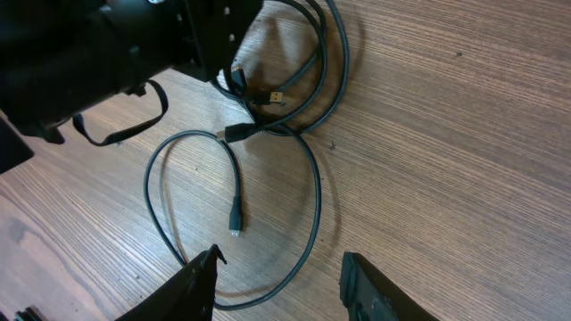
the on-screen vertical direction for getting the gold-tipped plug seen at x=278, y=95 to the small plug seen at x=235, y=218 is down
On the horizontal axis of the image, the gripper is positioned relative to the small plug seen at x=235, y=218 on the right.
